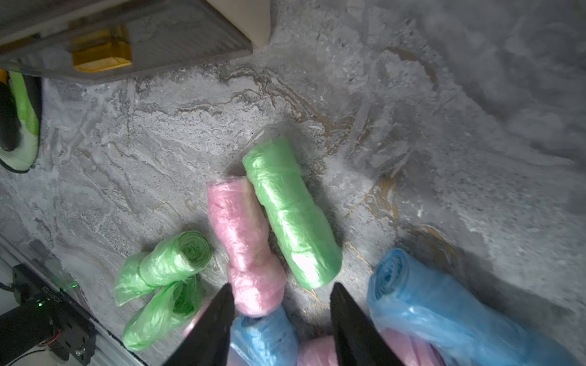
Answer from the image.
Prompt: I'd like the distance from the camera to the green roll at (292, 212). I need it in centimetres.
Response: That's 13.9 centimetres.

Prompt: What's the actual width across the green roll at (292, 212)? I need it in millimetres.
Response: That'd be about 35 millimetres.

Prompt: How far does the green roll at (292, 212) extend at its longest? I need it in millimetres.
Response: My estimate is 99 millimetres.

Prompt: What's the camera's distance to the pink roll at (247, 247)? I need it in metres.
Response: Estimated at 0.156 metres.

